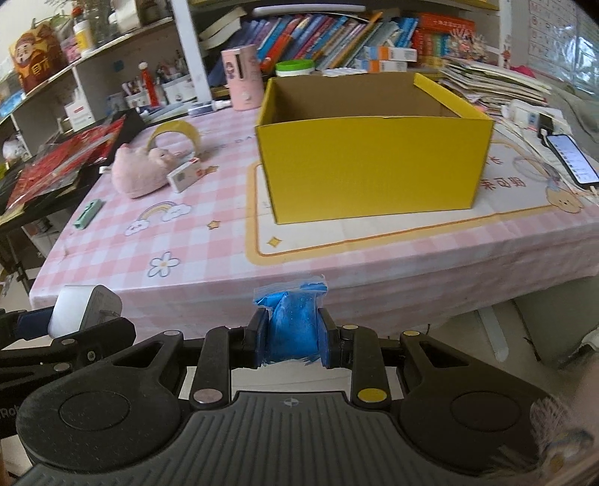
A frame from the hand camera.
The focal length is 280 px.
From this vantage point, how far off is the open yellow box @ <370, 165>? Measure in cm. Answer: I'd say 26.0 centimetres.
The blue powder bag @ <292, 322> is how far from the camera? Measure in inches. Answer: About 4.8 inches from the camera.
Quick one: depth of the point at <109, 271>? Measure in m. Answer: Maybe 0.307 metres.
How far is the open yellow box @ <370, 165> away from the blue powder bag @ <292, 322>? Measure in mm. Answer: Somewhere around 196 millimetres.
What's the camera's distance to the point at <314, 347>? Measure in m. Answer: About 0.114 metres from the camera.
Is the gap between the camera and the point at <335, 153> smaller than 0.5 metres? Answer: Yes
